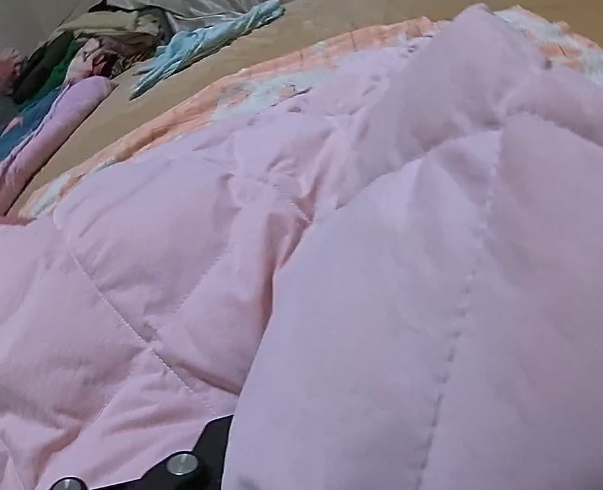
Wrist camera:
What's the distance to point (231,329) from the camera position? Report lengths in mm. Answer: ~114 mm
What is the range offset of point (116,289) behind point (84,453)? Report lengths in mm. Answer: ~39 mm
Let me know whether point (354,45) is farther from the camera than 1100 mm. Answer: no
